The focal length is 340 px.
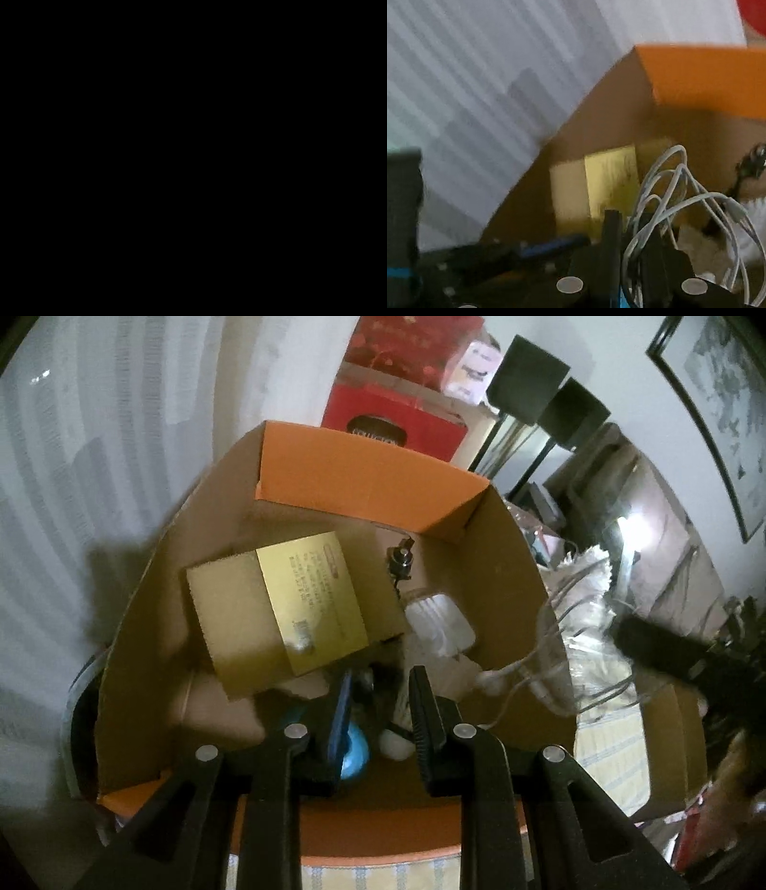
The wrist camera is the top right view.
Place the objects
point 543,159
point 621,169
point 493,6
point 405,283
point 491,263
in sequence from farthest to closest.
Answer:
point 493,6 → point 543,159 → point 621,169 → point 491,263 → point 405,283

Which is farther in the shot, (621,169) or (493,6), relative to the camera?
(493,6)

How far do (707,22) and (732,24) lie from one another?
0.053 metres

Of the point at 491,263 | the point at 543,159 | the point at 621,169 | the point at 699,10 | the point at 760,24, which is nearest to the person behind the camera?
the point at 491,263

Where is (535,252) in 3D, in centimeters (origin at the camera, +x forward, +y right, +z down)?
(22.7, -3.0, 6.9)

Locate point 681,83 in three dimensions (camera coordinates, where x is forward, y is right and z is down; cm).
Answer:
(36.5, 12.0, -8.1)

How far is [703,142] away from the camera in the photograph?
34.7 centimetres

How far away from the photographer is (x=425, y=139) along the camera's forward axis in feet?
1.458

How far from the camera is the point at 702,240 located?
0.254 meters

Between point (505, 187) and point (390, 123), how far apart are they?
0.217 m

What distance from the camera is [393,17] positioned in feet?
1.107

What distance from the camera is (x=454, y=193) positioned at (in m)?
0.502

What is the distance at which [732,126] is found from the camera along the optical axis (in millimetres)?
338

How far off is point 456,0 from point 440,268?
310 millimetres

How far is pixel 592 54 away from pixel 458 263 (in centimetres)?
30.8

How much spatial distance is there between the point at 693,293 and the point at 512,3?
1.232ft

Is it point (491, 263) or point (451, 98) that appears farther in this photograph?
point (451, 98)

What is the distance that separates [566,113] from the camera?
0.520m

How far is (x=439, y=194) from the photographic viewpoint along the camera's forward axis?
486mm

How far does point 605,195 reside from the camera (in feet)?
0.939

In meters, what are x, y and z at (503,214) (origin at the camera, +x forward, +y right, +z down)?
(0.326, -0.073, 0.060)

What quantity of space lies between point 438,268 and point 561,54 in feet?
0.991

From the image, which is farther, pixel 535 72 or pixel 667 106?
pixel 535 72
